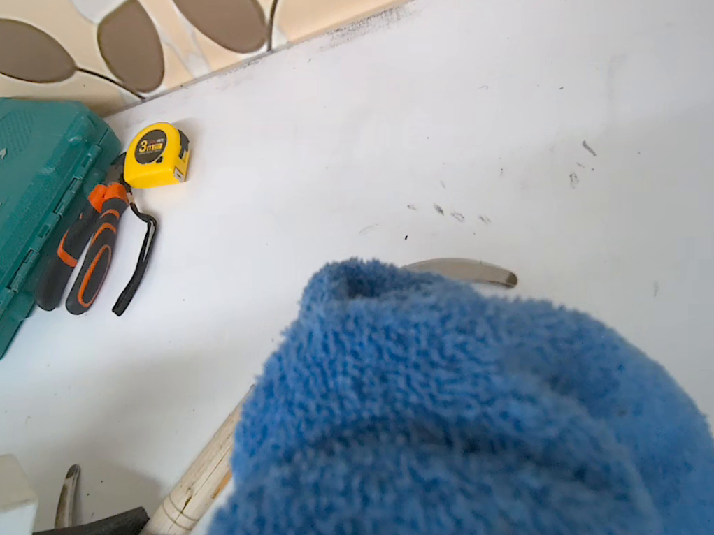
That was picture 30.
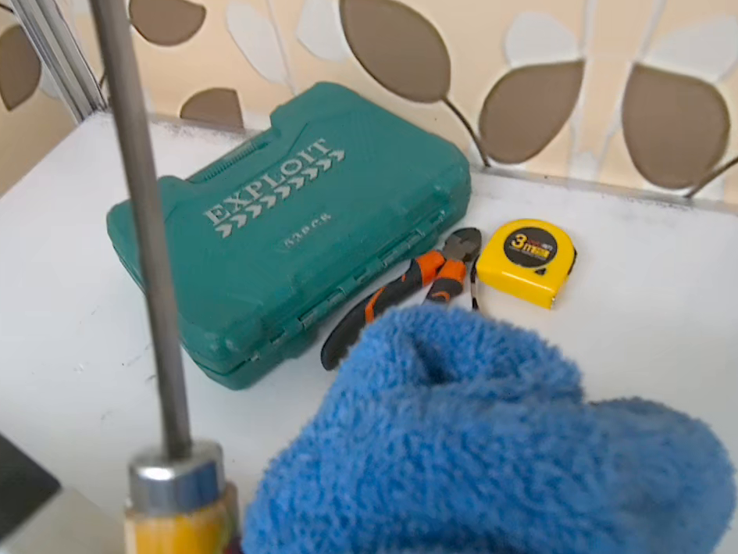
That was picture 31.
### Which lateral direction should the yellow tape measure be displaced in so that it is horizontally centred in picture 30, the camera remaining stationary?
Right.

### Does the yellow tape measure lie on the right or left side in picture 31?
Right.

